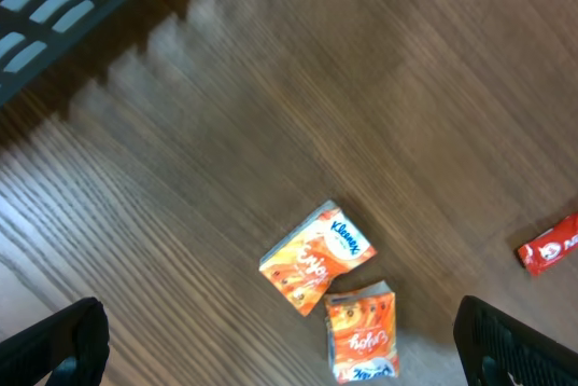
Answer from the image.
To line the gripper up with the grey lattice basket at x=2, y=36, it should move 13.2 cm left and 6.7 cm up.
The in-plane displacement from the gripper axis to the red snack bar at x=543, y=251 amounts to 21.7 cm right and 9.8 cm down.
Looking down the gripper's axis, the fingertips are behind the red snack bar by 16.6 cm.
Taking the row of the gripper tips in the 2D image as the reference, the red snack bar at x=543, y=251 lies above it.
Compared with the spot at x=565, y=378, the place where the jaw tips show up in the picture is higher.
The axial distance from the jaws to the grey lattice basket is 11.0 cm.
